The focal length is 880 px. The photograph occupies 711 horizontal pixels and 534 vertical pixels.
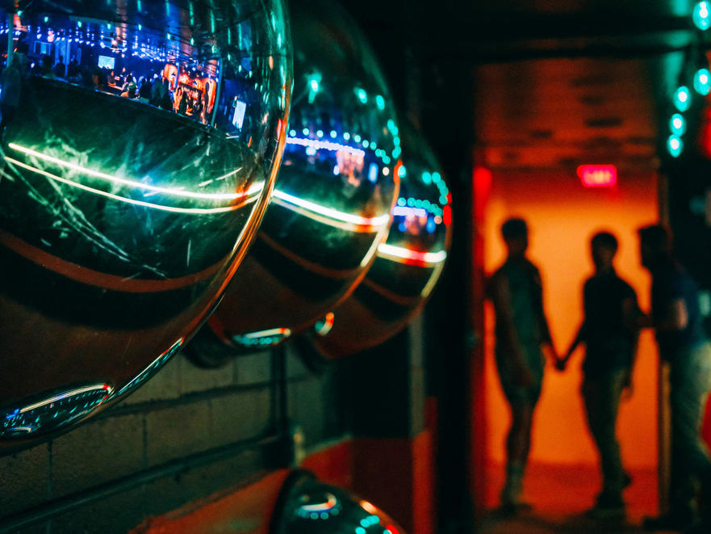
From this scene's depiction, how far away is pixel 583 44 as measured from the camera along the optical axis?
2438mm

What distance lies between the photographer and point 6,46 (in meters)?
0.32

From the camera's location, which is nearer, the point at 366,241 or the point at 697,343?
the point at 366,241

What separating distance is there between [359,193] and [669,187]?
22.1 ft

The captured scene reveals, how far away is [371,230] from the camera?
2.59 feet

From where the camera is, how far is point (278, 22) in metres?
0.47

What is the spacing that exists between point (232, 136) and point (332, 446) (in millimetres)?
2299

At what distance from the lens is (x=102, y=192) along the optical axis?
341 mm

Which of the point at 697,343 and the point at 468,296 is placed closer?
the point at 468,296

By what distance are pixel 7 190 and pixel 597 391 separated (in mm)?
4940

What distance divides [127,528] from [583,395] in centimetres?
412

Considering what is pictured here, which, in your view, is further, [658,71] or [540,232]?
[540,232]

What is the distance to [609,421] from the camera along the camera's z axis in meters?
4.96

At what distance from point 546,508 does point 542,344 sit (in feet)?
3.81

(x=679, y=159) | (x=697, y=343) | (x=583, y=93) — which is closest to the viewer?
(x=583, y=93)

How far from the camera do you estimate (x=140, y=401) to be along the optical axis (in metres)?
1.34

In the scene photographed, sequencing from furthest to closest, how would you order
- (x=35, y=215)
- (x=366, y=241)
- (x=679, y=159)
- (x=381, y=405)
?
(x=679, y=159), (x=381, y=405), (x=366, y=241), (x=35, y=215)

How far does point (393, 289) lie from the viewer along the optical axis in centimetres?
112

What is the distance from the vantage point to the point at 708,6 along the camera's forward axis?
83.0 inches

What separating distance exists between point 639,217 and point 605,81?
453 cm

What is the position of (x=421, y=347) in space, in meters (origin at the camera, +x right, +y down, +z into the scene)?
(0.24, 0.30, 3.23)

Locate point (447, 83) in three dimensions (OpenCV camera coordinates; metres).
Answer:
(0.32, -0.64, 3.07)

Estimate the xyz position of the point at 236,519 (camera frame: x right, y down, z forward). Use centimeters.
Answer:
(-13, 28, 98)
